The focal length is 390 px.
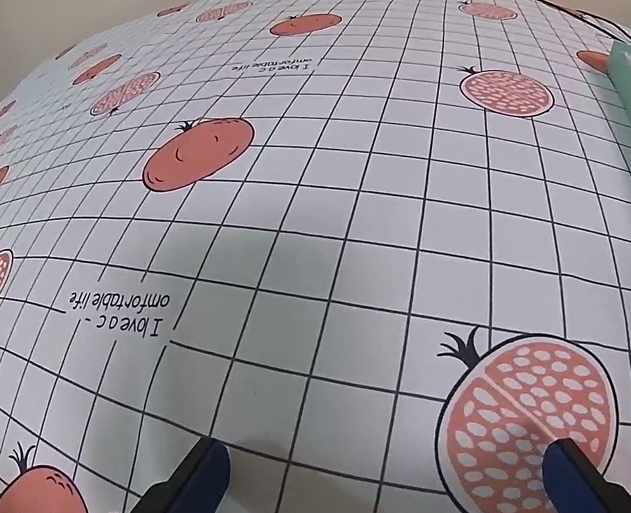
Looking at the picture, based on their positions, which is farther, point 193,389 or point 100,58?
point 100,58

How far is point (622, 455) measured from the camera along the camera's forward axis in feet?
0.279

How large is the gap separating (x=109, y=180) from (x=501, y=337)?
0.232m

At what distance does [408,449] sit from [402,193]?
10.7 centimetres

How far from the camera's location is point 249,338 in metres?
0.135

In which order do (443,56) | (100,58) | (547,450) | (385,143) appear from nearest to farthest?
(547,450) < (385,143) < (443,56) < (100,58)

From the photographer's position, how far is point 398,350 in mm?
123

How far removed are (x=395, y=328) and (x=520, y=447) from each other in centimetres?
5.7

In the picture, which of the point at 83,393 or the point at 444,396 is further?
the point at 83,393

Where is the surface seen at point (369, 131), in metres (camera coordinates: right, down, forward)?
(0.026, -0.067, 0.201)

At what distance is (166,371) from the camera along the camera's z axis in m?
0.133

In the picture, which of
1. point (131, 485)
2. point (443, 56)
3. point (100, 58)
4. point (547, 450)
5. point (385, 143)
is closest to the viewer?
point (547, 450)

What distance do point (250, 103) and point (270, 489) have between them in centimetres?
22.1

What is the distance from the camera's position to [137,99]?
29.4 cm

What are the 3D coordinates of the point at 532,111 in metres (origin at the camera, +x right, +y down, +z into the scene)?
(0.126, -0.096, 0.203)

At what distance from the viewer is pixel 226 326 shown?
140mm

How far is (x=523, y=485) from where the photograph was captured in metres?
0.088

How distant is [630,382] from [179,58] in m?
0.422

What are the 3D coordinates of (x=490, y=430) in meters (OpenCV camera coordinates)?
(0.052, 0.052, 0.101)

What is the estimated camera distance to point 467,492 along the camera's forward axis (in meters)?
0.091

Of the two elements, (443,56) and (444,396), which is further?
(443,56)

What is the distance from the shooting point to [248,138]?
214 mm

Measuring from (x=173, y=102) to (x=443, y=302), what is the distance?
0.248 m
